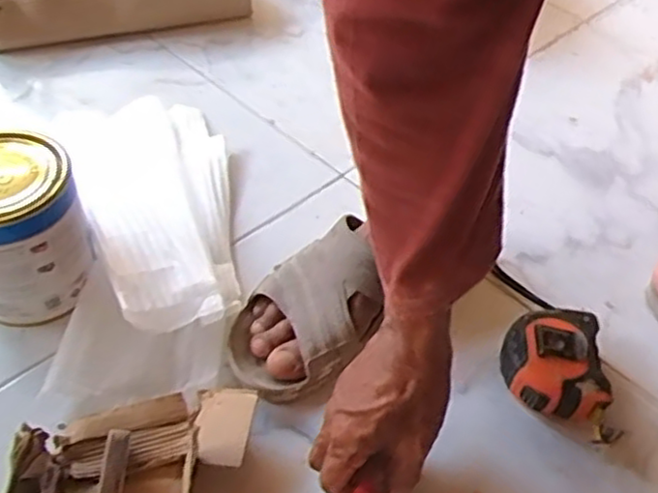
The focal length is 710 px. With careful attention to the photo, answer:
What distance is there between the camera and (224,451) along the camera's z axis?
518 mm

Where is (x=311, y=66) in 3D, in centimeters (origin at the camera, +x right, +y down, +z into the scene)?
(-2.2, -22.7, 88.7)

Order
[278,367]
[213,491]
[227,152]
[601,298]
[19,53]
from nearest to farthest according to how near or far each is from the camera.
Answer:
[213,491], [278,367], [601,298], [227,152], [19,53]

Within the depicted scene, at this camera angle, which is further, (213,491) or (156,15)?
(156,15)

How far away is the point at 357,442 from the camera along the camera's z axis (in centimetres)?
46.0

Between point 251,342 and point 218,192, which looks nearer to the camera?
point 251,342

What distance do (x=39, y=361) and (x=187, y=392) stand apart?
0.140m

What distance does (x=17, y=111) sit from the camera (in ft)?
2.765

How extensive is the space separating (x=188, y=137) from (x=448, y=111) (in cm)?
49.8

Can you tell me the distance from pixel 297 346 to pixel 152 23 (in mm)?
537

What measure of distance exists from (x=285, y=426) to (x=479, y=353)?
17.6cm

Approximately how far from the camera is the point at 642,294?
26.27 inches

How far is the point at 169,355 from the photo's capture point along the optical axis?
596 millimetres

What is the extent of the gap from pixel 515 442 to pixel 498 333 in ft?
0.301

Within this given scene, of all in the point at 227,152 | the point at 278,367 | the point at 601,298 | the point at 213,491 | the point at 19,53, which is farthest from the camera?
the point at 19,53

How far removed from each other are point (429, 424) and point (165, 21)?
675 mm

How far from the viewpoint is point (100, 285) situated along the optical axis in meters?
0.612

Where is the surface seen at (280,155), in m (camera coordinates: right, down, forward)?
(-0.054, -0.102, 0.785)

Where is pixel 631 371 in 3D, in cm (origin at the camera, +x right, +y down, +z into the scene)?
(26.8, 11.1, 61.8)

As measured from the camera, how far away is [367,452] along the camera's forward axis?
0.467 meters

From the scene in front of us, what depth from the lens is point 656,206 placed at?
0.757m

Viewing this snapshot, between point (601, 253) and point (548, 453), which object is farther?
point (601, 253)

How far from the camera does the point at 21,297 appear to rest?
0.594 m
